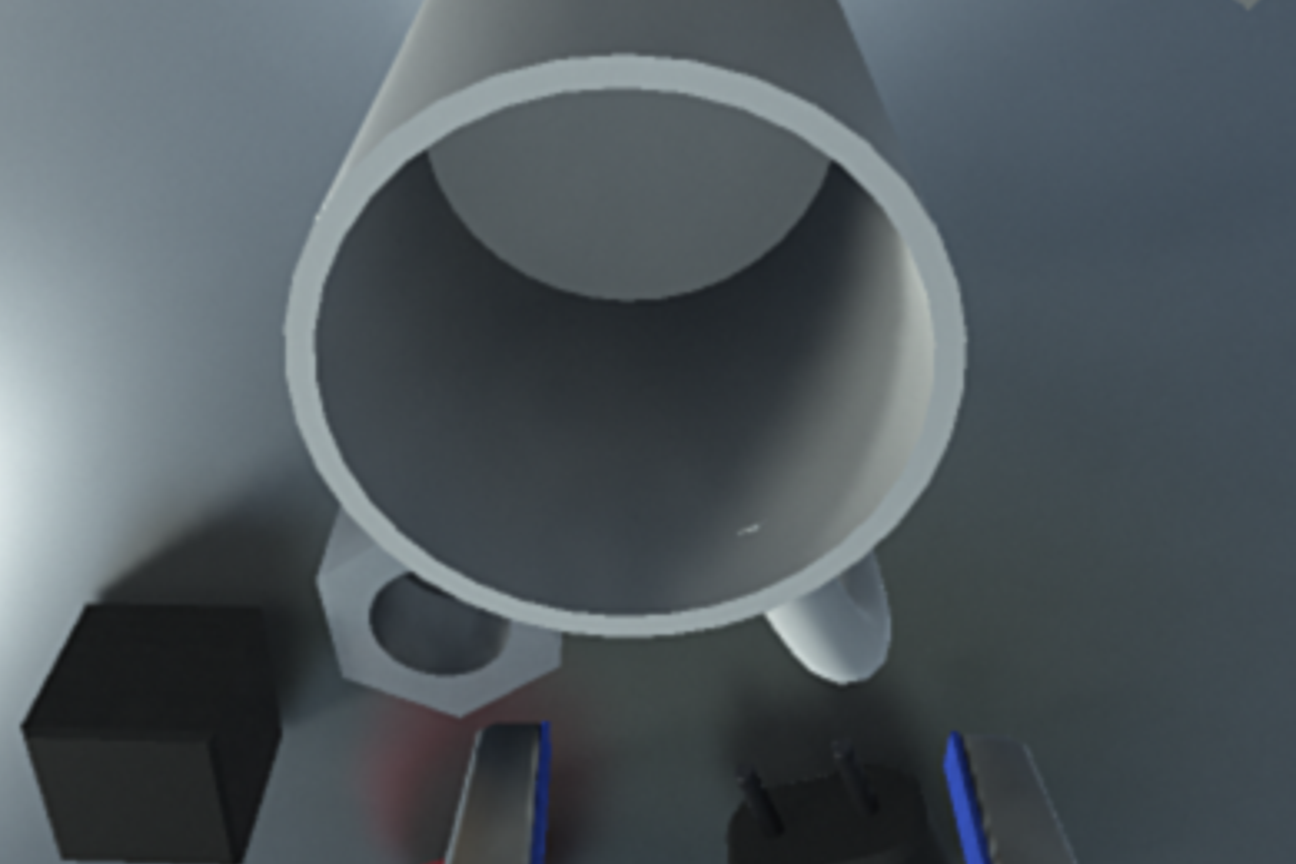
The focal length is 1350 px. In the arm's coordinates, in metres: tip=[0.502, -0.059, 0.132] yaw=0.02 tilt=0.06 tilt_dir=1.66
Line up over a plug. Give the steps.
Plug: at (845, 855)
Spot straight below the gripper: (701, 203)
Error right in the picture ~ 0.032 m
Error up in the picture ~ -0.125 m
Picture right, in the arm's axes = (cos(yaw), sin(yaw)) = (cos(0.02), sin(0.02)) = (1.000, 0.020)
Picture up, in the arm's axes = (-sin(yaw), cos(yaw)) = (-0.020, 1.000)
Move = error right * picture right + error up * picture up = 0.032 * (1.000, 0.020) + (-0.125) * (-0.020, 1.000) = (0.035, -0.124) m
New position = tip + move = (0.502, -0.059) + (0.035, -0.124) = (0.537, -0.183) m
Distance to move = sqrt(0.035**2 + (-0.124)**2) = 0.129 m
Lined up already (within 0.02 m)? 0.129 >= 0.02, so no
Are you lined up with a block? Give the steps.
Block: at (157, 736)
Spot straight below the gripper: (701, 203)
Error right in the picture ~ -0.090 m
Error up in the picture ~ -0.086 m
Picture right, in the arm's axes = (cos(yaw), sin(yaw)) = (cos(0.02), sin(0.02)) = (1.000, 0.020)
Picture up, in the arm's axes = (-sin(yaw), cos(yaw)) = (-0.020, 1.000)
Move = error right * picture right + error up * picture up = -0.090 * (1.000, 0.020) + (-0.086) * (-0.020, 1.000) = (-0.088, -0.088) m
New position = tip + move = (0.502, -0.059) + (-0.088, -0.088) = (0.414, -0.147) m
Distance to move = sqrt((-0.088)**2 + (-0.088)**2) = 0.124 m
Lined up (within 0.02 m)? 0.124 >= 0.02, so no
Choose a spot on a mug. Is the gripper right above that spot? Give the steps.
Mug: at (633, 284)
Spot straight below the gripper: (701, 203)
Error right in the picture ~ -0.010 m
Error up in the picture ~ -0.014 m
Picture right, in the arm's axes = (cos(yaw), sin(yaw)) = (cos(0.02), sin(0.02)) = (1.000, 0.020)
Picture up, in the arm's axes = (-sin(yaw), cos(yaw)) = (-0.020, 1.000)
Move = error right * picture right + error up * picture up = -0.010 * (1.000, 0.020) + (-0.014) * (-0.020, 1.000) = (-0.010, -0.014) m
New position = tip + move = (0.502, -0.059) + (-0.010, -0.014) = (0.492, -0.073) m
Distance to move = sqrt((-0.010)**2 + (-0.014)**2) = 0.017 m
Lined up (within 0.02 m)? 0.017 < 0.02, so yes
